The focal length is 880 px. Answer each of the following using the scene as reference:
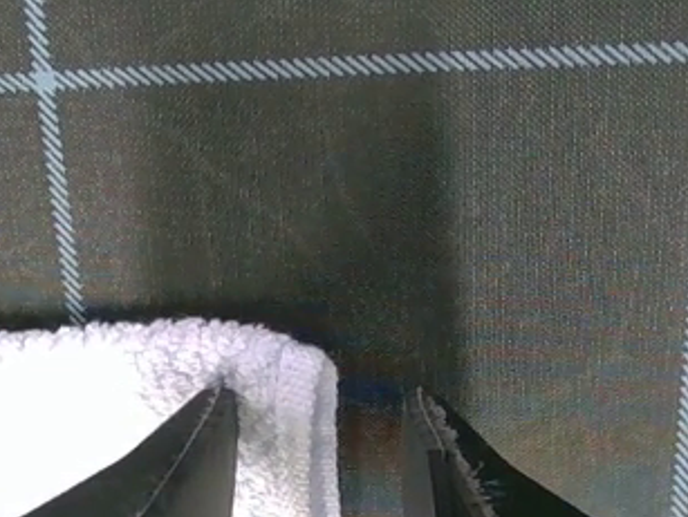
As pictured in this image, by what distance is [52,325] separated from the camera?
15.3cm

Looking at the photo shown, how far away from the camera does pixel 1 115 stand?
144mm

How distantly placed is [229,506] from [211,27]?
75mm

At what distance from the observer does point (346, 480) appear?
0.155 m

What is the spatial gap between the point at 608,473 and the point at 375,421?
0.136 ft

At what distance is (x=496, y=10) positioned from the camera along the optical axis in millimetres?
134

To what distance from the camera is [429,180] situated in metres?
0.141

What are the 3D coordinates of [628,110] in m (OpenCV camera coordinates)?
(0.043, -0.022, 0.136)

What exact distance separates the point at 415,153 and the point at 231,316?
0.136ft

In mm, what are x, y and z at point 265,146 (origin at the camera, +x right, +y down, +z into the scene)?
(-13, -18, 142)

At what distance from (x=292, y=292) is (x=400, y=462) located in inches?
1.42

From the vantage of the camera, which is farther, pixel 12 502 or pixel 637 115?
pixel 12 502

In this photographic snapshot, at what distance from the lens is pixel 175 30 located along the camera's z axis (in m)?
0.139

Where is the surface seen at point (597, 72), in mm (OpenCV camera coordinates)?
(38, -28, 135)

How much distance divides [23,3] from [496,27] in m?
0.074

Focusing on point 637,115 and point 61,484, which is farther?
point 61,484

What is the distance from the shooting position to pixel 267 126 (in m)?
0.141

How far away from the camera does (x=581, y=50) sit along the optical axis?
0.440ft

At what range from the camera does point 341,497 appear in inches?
6.15
